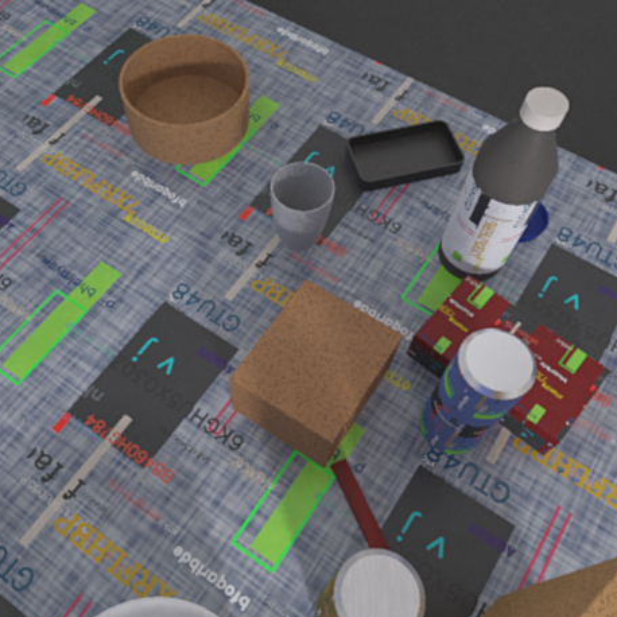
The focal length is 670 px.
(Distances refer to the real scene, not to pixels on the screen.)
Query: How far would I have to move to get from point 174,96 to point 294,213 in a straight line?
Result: roughly 26 centimeters
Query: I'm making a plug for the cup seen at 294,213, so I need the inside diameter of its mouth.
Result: roughly 5 centimeters
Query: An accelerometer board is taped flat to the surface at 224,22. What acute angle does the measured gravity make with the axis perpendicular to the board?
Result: roughly 0°
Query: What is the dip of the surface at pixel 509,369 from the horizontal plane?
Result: roughly 0°
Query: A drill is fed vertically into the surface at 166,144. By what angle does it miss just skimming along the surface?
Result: roughly 1°
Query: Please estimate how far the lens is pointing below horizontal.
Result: roughly 61°
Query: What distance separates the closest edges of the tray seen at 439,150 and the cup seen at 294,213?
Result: roughly 6 centimeters
